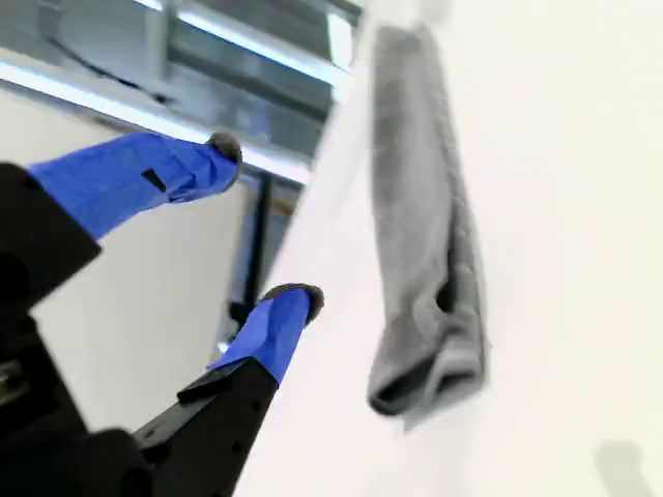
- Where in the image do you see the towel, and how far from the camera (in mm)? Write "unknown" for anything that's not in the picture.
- [419, 228], 332 millimetres
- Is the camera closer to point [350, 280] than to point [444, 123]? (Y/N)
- N.
